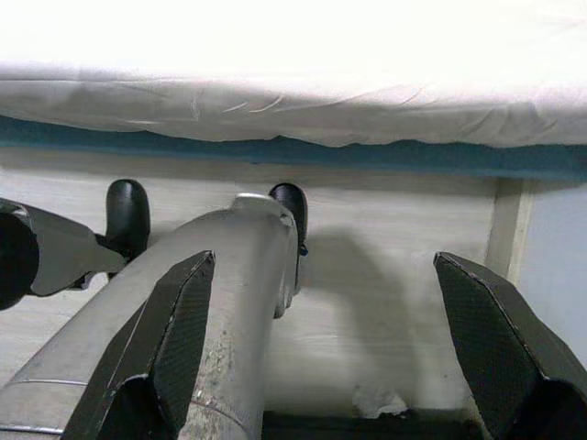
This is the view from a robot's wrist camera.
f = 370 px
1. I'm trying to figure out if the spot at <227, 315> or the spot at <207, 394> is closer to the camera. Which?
spot at <207, 394>
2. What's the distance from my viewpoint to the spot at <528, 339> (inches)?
2.8
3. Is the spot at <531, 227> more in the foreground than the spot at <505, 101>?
No.
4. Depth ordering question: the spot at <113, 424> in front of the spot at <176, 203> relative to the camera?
Yes.
